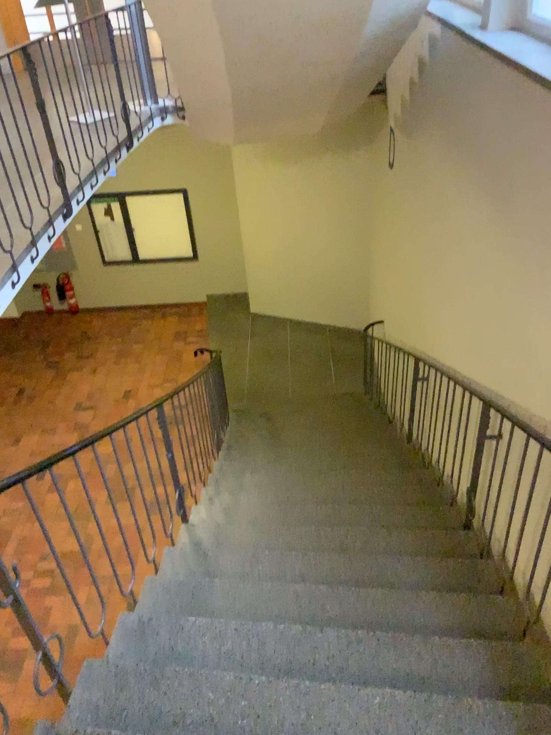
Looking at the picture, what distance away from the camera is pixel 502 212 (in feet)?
9.27

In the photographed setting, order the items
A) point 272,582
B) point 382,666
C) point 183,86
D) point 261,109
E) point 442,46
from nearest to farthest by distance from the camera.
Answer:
point 382,666 < point 272,582 < point 442,46 < point 183,86 < point 261,109

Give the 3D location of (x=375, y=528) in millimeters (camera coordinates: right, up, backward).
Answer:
(567, -940, -3375)

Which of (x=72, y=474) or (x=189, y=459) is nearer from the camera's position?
(x=72, y=474)

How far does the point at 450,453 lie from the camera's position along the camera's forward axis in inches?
149

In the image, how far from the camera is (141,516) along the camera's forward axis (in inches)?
110

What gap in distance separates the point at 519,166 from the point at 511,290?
1.75ft

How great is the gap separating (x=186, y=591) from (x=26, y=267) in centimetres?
196

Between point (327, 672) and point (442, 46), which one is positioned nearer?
point (327, 672)

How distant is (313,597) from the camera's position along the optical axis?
8.54 feet

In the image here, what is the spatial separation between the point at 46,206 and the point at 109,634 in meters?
2.41

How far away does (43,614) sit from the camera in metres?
1.91

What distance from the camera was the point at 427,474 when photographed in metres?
4.36

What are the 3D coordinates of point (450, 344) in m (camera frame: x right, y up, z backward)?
(1.13, 0.10, -3.87)

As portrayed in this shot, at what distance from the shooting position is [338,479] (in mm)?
4277

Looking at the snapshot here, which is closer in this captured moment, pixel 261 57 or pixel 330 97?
pixel 261 57

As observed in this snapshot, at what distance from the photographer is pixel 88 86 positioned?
426 cm

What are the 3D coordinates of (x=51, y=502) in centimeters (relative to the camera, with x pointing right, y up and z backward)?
(-74, -47, -201)

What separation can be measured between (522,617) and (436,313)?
2.22 m

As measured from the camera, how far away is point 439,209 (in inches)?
158

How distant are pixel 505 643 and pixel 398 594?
1.56 feet

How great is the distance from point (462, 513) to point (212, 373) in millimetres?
2281

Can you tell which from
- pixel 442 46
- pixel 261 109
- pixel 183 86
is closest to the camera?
pixel 442 46
